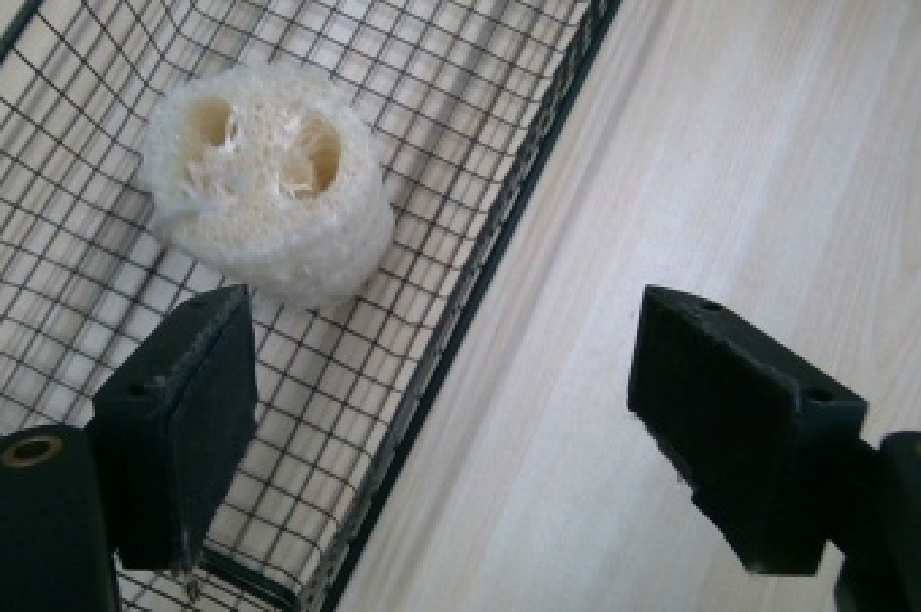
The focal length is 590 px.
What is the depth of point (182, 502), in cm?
6.9
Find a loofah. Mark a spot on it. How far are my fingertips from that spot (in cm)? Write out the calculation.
Where the fingertips would meet: at (443, 326), depth ~ 11.4 cm
Loofah: at (266, 182), depth ~ 15.2 cm
Forward = object depth - fingertip depth = 15.2 - 11.4 = 3.8 cm
Right of the fingertips ~ -4.2 cm
Down from the fingertips ~ -3.5 cm
Straight-line distance = sqrt(forward**2 + right**2 + down**2) = sqrt(3.8**2 + (-4.2)**2 + (-3.5)**2) = 6.7 cm
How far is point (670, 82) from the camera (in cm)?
25.2
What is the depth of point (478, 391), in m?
0.227
